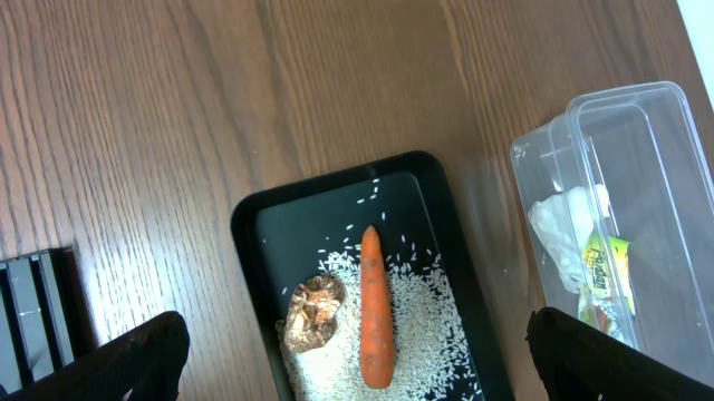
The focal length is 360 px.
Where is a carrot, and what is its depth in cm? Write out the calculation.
Pixel: (377, 333)
Opposite edges: (362, 307), (389, 307)
Apparent size = 389 − 362 = 27 px
True size ≈ 2.4 cm
Distance from the camera = focal length × true size ÷ apparent size = 360 × 2.4 ÷ 27 = 32.0 cm
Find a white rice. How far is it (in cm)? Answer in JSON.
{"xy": [430, 339], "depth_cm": 33.9}
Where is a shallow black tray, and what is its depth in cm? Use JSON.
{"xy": [301, 213], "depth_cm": 32.6}
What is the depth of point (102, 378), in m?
0.064
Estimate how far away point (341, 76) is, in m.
0.352
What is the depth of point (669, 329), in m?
0.371
